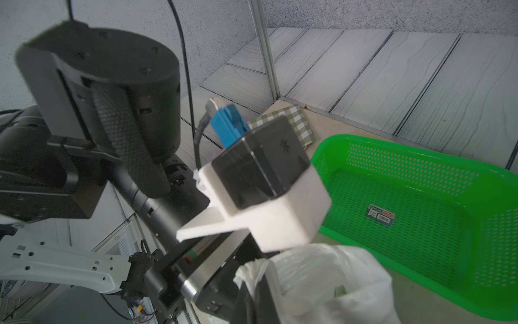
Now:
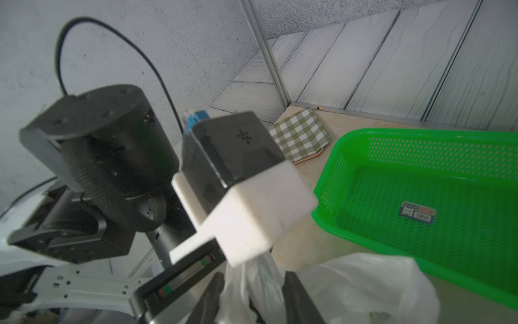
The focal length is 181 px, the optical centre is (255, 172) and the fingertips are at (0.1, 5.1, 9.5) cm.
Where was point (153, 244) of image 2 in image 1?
[144, 219]
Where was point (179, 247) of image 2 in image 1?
[194, 228]
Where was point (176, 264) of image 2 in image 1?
[185, 242]
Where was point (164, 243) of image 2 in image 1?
[162, 219]
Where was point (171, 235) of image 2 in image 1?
[168, 210]
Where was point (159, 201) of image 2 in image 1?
[159, 169]
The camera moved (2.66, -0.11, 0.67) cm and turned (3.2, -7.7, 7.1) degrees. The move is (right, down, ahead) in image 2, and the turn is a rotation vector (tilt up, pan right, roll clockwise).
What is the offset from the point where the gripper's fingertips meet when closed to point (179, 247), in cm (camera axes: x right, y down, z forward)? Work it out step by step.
Match in image 1: (194, 228)
Lens distortion: small
With the camera's turn undone = (194, 228) rotated by (-3.2, 7.7, -7.1) degrees = (227, 243)
Disparity in x = 227 - 179 = 48 px
Pixels from centre = 227 - 255 = -28 px
Depth = (focal length * move right - pixels from centre * move ahead) / disparity = (181 * 2.66 - (-28) * 0.67) / 48 = (481.46 - (-18.76)) / 48 = 500.22 / 48 = 10.4 cm
Right of the camera ~ -4.4 cm
Down from the camera ~ 4.0 cm
From the fingertips = (right, down, depth) - fingertips = (-4.4, 4.0, 10.4) - (0.1, 5.1, 9.5) = (-4.5, -1.1, 0.9) cm
Between the fingers? maybe
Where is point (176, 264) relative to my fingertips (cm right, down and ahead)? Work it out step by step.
Match in image 1: (185, 242)
Lens distortion: small
With the camera's turn undone = (185, 242) rotated by (-3.2, 7.7, -7.1) degrees = (220, 257)
Disparity in x = 220 - 176 = 44 px
Pixels from centre = 220 - 255 = -35 px
Depth = (focal length * move right - pixels from centre * move ahead) / disparity = (181 * 2.66 - (-35) * 0.67) / 44 = (481.46 - (-23.45)) / 44 = 504.91 / 44 = 11.5 cm
Right of the camera ~ -5.0 cm
Down from the camera ~ 5.4 cm
From the fingertips = (right, down, depth) - fingertips = (-5.0, 5.4, 11.5) - (0.1, 5.1, 9.5) = (-5.1, 0.3, 2.0) cm
Between the fingers? no
